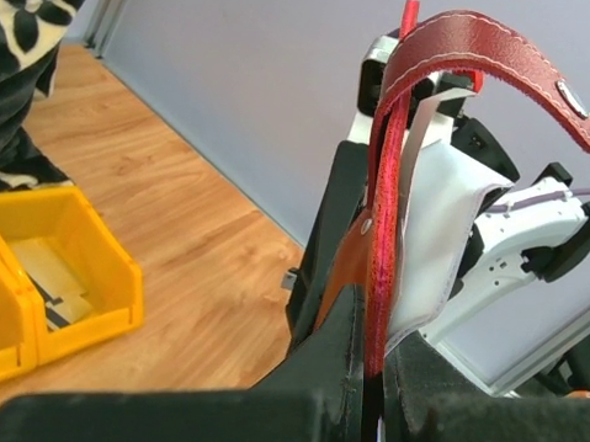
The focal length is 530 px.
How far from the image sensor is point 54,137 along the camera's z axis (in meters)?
0.829

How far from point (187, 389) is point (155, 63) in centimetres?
66.6

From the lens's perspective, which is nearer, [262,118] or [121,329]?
[121,329]

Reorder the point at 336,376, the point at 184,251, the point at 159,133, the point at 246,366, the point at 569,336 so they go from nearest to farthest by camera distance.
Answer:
the point at 336,376 < the point at 246,366 < the point at 184,251 < the point at 569,336 < the point at 159,133

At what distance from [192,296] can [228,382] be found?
133mm

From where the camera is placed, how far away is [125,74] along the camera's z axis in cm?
110.8

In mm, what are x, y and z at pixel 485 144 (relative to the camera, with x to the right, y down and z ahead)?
(128, -51, 343)

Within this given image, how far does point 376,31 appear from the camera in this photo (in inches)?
33.56

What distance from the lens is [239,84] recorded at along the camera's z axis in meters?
1.003

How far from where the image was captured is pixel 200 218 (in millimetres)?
872

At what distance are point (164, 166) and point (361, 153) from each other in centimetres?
68.1

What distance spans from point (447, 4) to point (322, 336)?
80.4 cm

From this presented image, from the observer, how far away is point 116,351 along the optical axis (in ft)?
2.090

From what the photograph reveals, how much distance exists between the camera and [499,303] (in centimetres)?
90.7

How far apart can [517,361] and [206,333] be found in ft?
1.879

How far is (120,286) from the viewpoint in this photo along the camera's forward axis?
638mm

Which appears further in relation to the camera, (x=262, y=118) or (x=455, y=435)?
(x=262, y=118)

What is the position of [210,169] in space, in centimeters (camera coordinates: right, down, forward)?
(-14.6, -9.1, 97.9)

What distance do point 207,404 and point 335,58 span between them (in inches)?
35.98

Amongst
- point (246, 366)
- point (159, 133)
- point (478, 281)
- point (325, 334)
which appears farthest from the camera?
point (159, 133)

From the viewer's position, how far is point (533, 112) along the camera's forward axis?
0.776m

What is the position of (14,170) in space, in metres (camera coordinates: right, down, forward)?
(-0.345, -0.063, 0.720)

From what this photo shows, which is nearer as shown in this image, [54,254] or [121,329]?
[121,329]
